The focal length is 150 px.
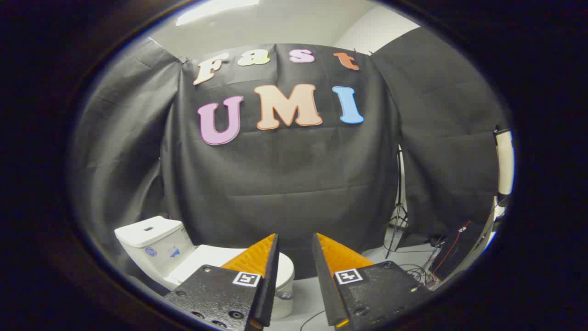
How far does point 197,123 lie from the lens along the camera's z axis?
683 millimetres

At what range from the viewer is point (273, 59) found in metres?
0.754

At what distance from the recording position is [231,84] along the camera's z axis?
714 mm

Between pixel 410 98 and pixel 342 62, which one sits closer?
pixel 410 98

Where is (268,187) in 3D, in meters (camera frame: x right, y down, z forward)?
(-0.139, 0.101, 0.692)

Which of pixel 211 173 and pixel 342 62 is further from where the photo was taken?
pixel 342 62

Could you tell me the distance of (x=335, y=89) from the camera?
0.769 meters

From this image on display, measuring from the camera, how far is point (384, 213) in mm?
812

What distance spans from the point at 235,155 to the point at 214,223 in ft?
1.448

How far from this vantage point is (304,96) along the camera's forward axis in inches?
29.15

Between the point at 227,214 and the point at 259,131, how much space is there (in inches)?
19.99

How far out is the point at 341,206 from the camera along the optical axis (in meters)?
0.723

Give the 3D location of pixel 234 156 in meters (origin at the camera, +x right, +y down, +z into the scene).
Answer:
(-0.318, -0.070, 0.685)

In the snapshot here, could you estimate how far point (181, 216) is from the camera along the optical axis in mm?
600

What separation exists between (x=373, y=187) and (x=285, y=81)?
882 millimetres

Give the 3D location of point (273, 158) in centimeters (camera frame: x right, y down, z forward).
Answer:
(-12.0, -5.5, 70.3)

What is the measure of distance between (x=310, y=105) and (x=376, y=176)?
59.1 cm

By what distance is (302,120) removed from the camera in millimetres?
728

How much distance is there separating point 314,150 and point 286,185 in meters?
0.239

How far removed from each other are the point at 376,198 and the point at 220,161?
887 millimetres
